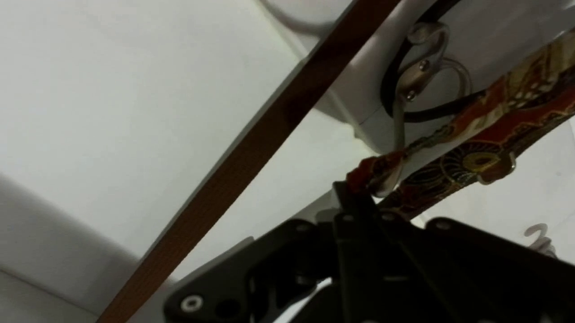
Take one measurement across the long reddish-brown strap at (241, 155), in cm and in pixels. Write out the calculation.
True size: about 2.1 cm
Endpoints: (231, 147), (260, 170)
Size in pixels = sqrt((260 - 231)^2 + (170 - 147)^2) = 37 px
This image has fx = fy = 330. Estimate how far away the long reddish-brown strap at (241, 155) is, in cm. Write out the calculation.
Distance = focal length * true size / size in pixels = 330 * 2.1 / 37 = 18.7 cm
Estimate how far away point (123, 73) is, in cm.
17.4
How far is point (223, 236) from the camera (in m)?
0.23
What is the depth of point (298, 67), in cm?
17.2
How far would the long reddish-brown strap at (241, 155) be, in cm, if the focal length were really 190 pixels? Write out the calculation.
Distance = focal length * true size / size in pixels = 190 * 2.1 / 37 = 10.8 cm
